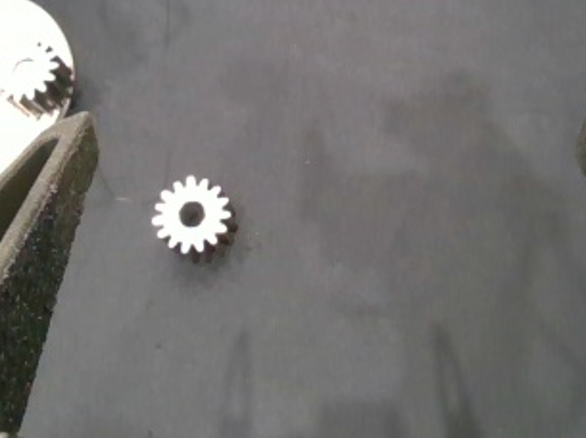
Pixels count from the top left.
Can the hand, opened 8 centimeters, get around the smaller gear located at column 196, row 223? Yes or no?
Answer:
yes
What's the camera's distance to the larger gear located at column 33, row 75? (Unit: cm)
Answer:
36.5
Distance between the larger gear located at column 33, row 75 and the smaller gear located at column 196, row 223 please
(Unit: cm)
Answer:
13.1
